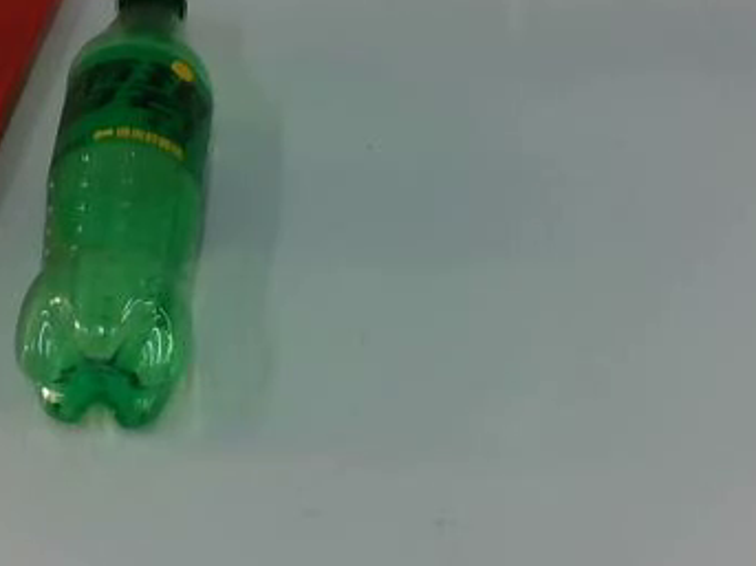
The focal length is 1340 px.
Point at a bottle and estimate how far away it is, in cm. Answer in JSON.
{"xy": [104, 322], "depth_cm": 46.2}
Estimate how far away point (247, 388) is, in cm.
50.2
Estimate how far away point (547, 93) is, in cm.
61.2
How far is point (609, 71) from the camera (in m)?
0.621
